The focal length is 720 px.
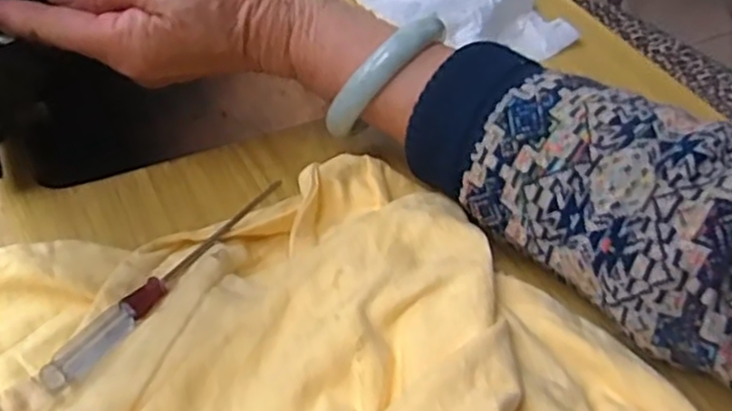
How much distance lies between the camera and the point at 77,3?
0.33 meters

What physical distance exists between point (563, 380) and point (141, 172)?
8.68 inches

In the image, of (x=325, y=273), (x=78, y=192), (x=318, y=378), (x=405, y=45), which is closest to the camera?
(x=318, y=378)

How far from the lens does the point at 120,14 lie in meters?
0.32

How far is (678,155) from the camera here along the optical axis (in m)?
0.27

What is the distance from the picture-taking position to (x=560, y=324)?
0.896 feet

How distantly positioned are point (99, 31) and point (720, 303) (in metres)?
0.27

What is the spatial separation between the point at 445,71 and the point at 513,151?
46mm

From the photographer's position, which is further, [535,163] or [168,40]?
[168,40]

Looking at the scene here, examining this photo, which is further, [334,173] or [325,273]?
[334,173]

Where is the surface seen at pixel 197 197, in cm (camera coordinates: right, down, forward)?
(-8.1, -0.4, 34.3)

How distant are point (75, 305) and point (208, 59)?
0.12 m

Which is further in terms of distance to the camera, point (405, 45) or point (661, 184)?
point (405, 45)

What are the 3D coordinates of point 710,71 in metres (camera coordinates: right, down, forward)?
(0.469, -0.183, 0.983)

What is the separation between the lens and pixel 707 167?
262mm

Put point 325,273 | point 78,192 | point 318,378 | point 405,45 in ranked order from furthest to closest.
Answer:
point 78,192 > point 405,45 > point 325,273 > point 318,378

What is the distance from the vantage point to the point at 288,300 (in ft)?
0.88

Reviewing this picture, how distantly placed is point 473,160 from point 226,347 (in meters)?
0.12

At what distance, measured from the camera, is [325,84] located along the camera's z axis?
1.055 feet

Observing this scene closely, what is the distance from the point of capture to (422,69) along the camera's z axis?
31.1 cm

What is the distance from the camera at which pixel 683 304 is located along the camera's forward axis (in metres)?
0.25

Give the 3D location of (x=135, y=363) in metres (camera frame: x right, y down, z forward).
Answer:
(-0.084, 0.058, 0.260)

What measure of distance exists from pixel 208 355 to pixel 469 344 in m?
0.09
